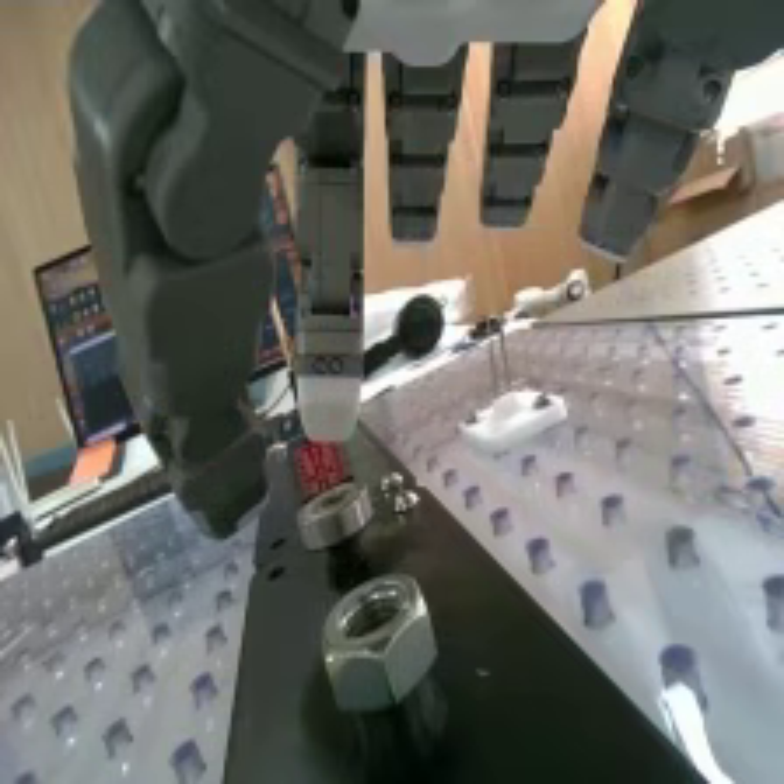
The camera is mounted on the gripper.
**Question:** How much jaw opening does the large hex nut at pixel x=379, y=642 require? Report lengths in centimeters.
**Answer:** I'd estimate 1.8 centimeters.

